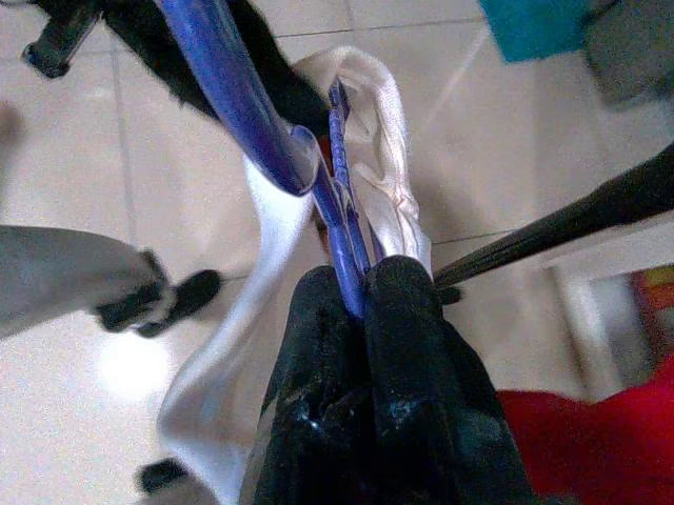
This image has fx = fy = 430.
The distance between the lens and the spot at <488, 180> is 91.5 centimetres.
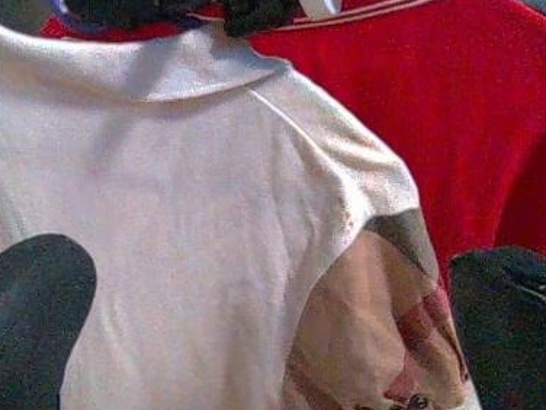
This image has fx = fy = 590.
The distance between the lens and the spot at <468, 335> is 9.8 centimetres.
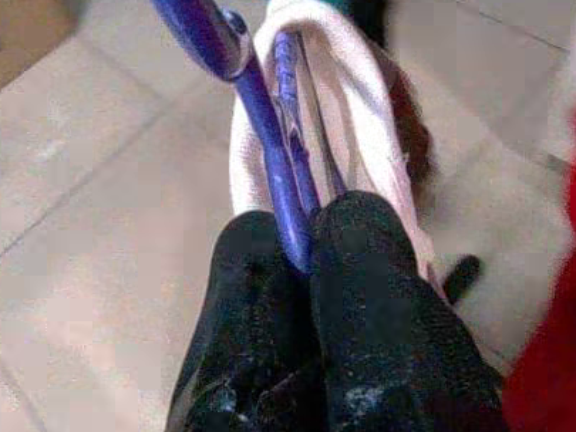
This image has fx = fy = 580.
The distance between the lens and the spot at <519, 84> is 94.6 centimetres.
